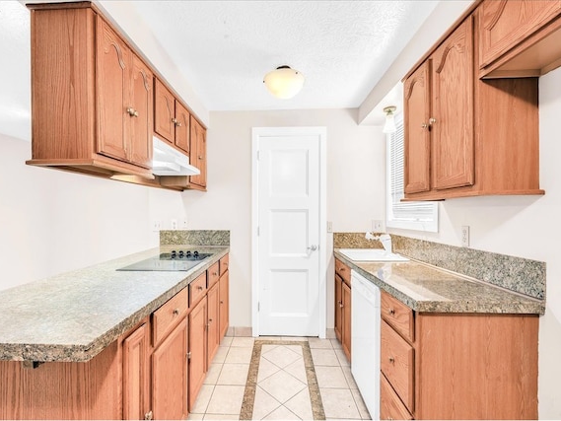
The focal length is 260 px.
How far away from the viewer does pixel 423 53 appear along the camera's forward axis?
162cm

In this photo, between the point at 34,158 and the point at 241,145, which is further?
the point at 241,145

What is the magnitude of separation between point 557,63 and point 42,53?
2.12 metres

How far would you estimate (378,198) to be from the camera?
2860 millimetres

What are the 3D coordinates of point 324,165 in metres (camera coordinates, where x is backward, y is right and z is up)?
(-2.82, 0.47, 0.48)

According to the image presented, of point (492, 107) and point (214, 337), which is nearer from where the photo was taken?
point (492, 107)

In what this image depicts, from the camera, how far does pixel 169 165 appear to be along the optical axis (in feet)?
6.05

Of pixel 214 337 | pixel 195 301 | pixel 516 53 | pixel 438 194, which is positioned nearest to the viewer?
pixel 516 53

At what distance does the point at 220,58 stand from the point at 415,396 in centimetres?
231

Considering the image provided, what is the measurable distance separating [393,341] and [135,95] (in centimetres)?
194

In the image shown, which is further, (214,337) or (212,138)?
(212,138)

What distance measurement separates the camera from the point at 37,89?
1.11 m

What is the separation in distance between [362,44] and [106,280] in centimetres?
215

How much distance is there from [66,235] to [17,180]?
90 cm

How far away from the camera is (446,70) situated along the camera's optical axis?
4.55ft

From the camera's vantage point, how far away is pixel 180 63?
1.98m

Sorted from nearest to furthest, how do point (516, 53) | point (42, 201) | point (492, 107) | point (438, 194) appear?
point (516, 53)
point (492, 107)
point (438, 194)
point (42, 201)

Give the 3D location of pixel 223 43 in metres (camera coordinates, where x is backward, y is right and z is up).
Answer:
(-1.74, -0.38, 1.10)

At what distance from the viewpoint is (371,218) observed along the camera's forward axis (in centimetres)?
285

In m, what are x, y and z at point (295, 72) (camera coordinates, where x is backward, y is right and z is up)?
(-1.82, 0.10, 0.95)

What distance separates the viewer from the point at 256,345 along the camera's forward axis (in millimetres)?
2647

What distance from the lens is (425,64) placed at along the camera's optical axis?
1553mm

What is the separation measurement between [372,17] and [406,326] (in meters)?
1.68
